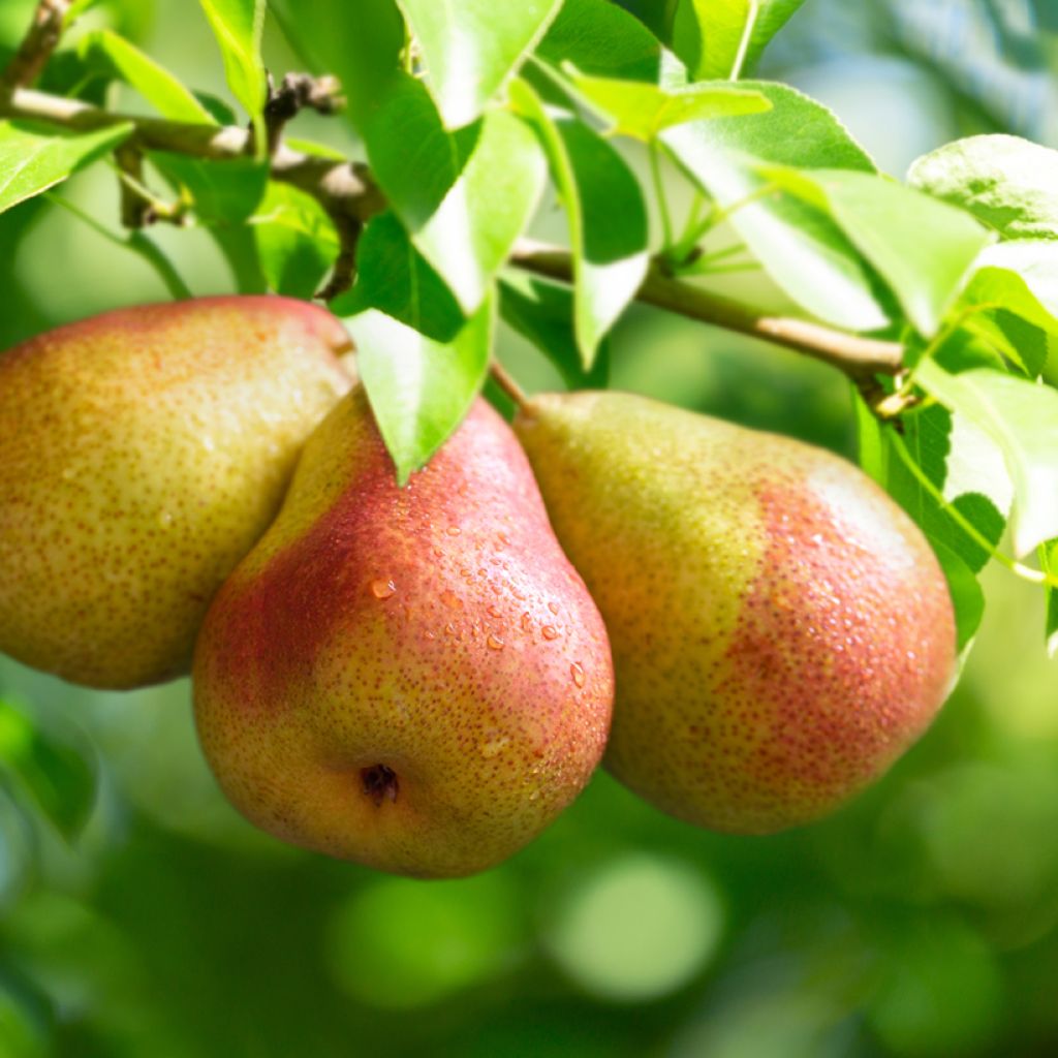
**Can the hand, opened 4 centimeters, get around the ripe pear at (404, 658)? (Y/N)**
N

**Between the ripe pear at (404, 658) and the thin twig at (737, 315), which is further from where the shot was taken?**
the thin twig

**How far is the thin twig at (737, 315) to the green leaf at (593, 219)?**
8.7 centimeters

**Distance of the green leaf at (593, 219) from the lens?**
36.8 centimeters

